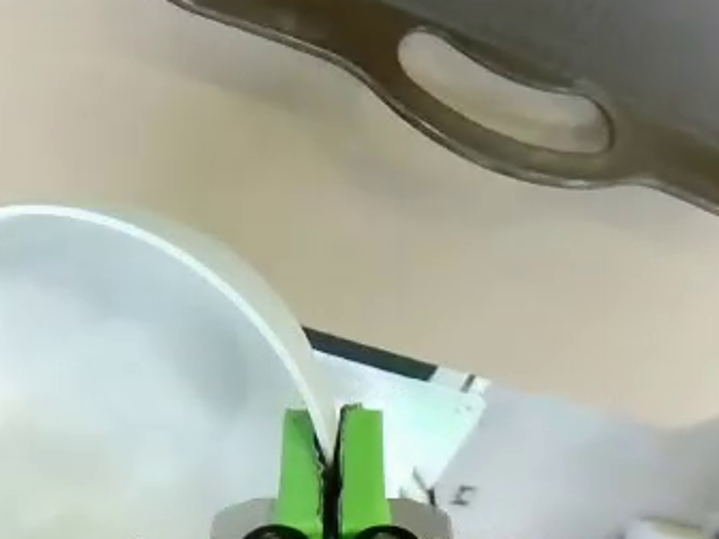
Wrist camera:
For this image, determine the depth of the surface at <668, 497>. 1794 millimetres, roughly.
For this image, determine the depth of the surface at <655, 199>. 307 millimetres, roughly.
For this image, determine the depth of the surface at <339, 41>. 244 millimetres, roughly.
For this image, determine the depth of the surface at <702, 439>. 1675 millimetres, roughly.
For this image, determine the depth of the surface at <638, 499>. 1787 millimetres, roughly.
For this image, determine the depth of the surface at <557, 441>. 1648 millimetres, roughly.
